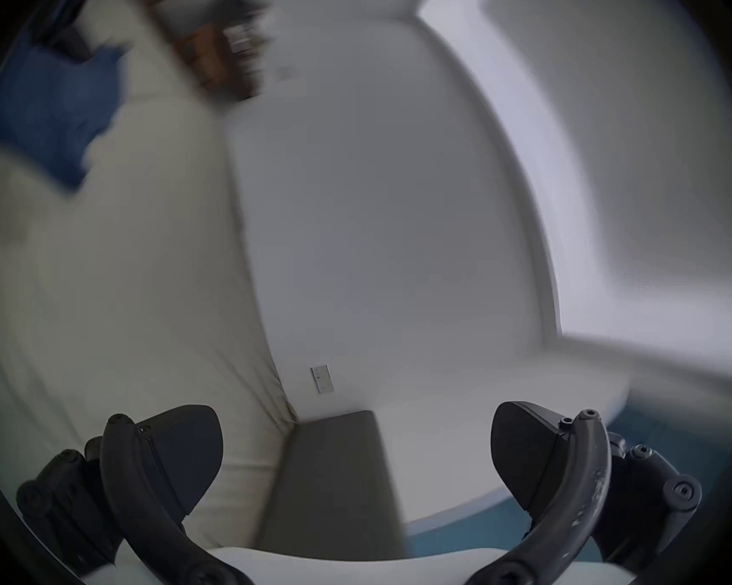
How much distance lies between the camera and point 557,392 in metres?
1.13

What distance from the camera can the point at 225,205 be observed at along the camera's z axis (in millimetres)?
991

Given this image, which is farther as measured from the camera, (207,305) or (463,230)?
(463,230)

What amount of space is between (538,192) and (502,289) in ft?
2.53

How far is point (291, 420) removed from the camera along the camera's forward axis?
1331 millimetres

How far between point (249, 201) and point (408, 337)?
1273 mm

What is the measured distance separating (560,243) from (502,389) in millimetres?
1106

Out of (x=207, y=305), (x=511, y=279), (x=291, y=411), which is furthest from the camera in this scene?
(x=511, y=279)

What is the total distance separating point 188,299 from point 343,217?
0.96 m

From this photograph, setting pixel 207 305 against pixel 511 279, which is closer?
pixel 207 305

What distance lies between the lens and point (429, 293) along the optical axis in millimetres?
1413

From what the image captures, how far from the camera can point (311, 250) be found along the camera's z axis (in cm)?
134.7

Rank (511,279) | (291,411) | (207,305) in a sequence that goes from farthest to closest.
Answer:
(511,279)
(291,411)
(207,305)

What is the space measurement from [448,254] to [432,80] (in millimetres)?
1502

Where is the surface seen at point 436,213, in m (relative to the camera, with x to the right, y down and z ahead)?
(0.445, -0.494, 1.416)

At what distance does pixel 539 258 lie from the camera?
144.0 centimetres

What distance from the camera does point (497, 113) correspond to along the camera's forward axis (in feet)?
4.39

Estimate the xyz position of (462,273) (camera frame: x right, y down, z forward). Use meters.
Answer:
(0.600, -0.117, 1.432)

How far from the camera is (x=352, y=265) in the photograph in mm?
1369

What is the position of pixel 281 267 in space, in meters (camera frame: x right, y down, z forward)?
(-0.486, -0.143, 1.331)

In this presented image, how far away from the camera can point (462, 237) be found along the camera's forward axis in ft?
4.70

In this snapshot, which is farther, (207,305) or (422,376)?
(422,376)

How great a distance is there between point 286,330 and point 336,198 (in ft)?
2.72
